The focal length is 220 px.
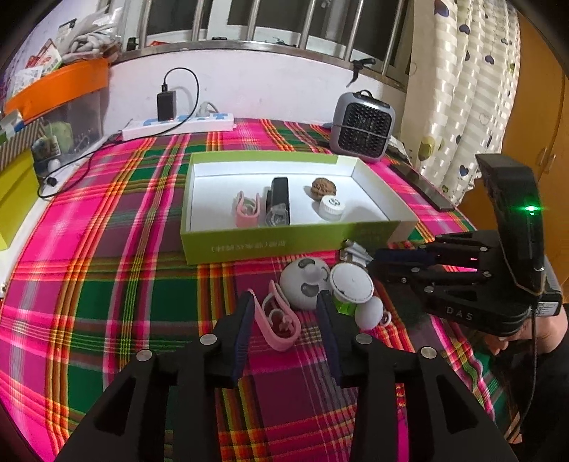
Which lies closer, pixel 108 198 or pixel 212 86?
pixel 108 198

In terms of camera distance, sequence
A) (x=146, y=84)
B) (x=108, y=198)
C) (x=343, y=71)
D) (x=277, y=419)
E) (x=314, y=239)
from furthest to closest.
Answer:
(x=343, y=71), (x=146, y=84), (x=108, y=198), (x=314, y=239), (x=277, y=419)

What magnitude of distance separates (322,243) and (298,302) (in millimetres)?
64

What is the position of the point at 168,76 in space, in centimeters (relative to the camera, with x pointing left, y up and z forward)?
(28.7, 40.9, 36.9)

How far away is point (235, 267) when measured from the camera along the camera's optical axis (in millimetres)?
176

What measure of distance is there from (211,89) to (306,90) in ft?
0.827

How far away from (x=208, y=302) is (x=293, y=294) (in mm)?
63

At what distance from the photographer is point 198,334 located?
0.430 ft

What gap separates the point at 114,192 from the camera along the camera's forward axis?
219mm

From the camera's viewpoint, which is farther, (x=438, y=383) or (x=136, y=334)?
(x=136, y=334)

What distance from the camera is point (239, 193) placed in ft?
0.726

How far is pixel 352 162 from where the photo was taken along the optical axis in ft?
1.025

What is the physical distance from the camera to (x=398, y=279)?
0.550ft

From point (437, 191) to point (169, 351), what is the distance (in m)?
0.522

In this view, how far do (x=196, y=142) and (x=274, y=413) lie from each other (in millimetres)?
415

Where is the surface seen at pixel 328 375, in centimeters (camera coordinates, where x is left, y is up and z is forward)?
(-3.0, -9.0, 12.4)

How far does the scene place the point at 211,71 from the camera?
0.398m

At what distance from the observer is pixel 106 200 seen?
0.207 metres

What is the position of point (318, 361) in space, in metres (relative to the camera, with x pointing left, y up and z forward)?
(-0.023, -0.081, 0.131)

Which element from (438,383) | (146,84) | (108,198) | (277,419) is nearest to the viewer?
(438,383)

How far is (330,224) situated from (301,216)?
0.063m

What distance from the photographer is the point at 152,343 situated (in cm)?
11.8

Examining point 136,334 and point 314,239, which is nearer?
point 136,334
